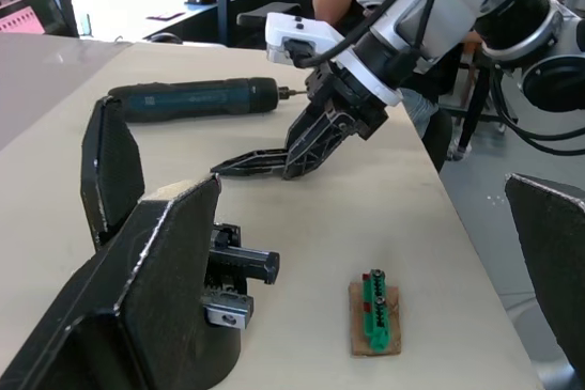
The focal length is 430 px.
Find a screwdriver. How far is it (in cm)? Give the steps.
Location: (145, 103)
Opposite edges: (206, 81), (208, 116)
Size in pixels = sqrt((208 - 206)^2 + (116 - 81)^2) = 35 px
Real size ≈ 3.4 cm
Depth = focal length * real size / size in pixels = 430 * 3.4 / 35 = 41.8 cm
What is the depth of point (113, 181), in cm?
16.7
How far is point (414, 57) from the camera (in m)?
0.31
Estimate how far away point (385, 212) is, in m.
0.34
